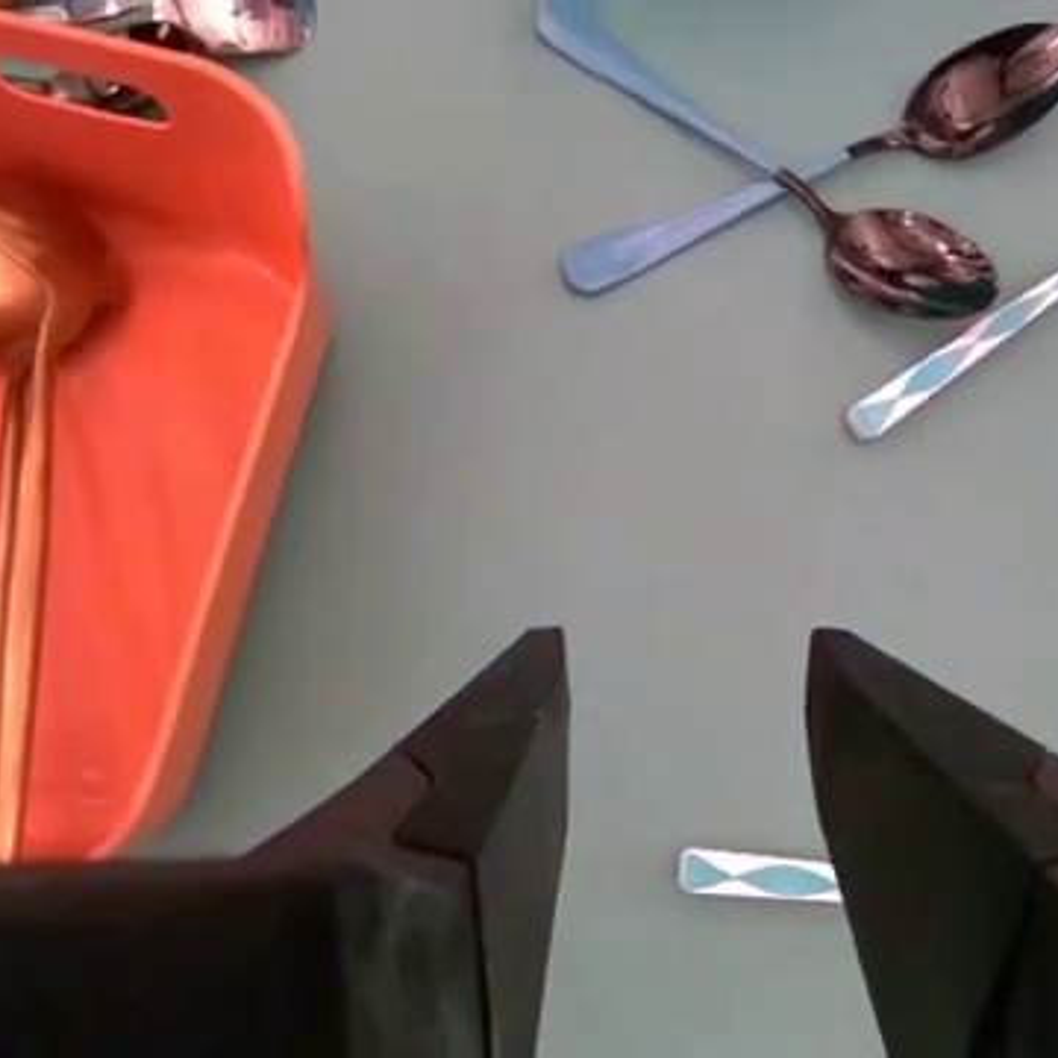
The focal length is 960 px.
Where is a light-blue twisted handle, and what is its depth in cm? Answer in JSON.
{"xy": [877, 412], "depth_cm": 28.0}
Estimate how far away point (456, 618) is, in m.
0.271
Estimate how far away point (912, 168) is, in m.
0.302
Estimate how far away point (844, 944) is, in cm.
25.1
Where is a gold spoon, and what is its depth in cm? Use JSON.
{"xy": [22, 283], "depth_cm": 26.2}
